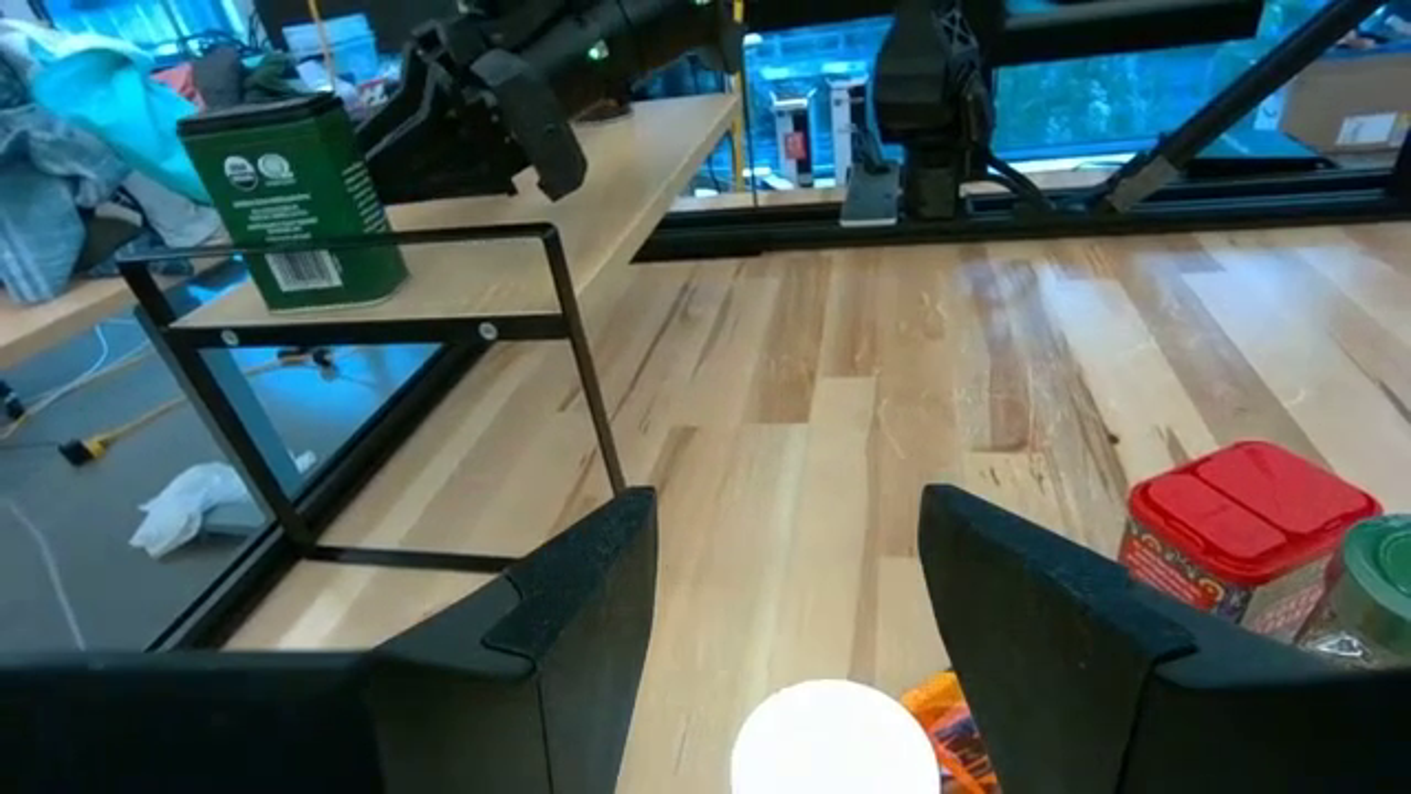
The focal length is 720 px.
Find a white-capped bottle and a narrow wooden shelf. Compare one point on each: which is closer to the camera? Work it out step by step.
White-capped bottle: pixel (827, 739), depth ≈ 15.8 cm
Narrow wooden shelf: pixel (419, 309), depth ≈ 27.7 cm
Depths: 15.8 < 27.7
Closer: white-capped bottle
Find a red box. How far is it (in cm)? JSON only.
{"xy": [1235, 519], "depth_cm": 22.8}
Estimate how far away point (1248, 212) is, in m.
0.58
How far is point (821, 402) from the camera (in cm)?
45.9
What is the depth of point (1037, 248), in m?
0.61
